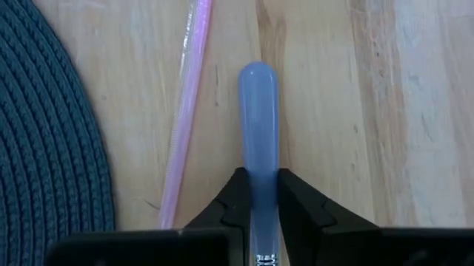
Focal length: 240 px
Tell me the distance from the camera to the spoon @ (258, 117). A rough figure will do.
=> ~4 inches
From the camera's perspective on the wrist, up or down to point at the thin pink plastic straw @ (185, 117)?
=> Up
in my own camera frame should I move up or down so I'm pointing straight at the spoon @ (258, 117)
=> Up
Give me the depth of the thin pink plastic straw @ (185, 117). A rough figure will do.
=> ~4 inches
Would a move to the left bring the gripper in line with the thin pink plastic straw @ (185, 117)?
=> Yep
